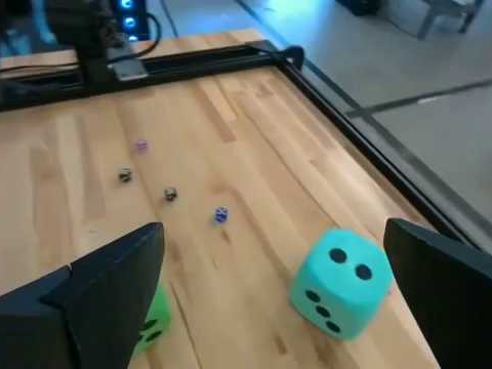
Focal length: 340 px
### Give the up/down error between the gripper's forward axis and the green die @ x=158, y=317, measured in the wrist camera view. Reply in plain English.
The gripper-frame vertical offset from the gripper line to the green die @ x=158, y=317 comes out to 16.0 cm down.

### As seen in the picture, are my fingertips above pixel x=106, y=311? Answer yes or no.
Yes.

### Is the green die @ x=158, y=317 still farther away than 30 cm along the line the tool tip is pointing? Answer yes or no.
no

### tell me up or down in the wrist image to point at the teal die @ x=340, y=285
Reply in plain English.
In this camera frame, the fingers aim at the teal die @ x=340, y=285 once they move down.

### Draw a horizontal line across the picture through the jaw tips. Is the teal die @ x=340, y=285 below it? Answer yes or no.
Yes.

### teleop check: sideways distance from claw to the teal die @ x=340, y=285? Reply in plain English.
The lateral offset of the teal die @ x=340, y=285 from the gripper fingertips is 7.3 cm right.

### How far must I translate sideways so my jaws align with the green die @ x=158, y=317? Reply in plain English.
I need to move sideways to line up with the green die @ x=158, y=317, and the move is 9.3 cm left.

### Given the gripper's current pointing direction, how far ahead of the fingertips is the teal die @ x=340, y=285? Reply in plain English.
Along where the gripper points, the separation between its tips and the teal die @ x=340, y=285 is 16.3 cm.

